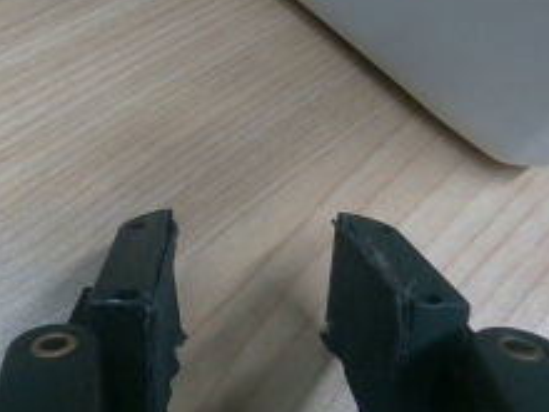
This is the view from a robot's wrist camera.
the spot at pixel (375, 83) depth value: 14.9 cm
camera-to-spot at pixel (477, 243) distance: 13.1 cm
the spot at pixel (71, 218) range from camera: 11.2 cm
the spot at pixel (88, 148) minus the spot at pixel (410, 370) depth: 4.7 cm
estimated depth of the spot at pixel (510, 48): 11.7 cm
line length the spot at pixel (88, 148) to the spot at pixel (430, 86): 8.2 cm
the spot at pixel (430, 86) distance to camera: 13.5 cm
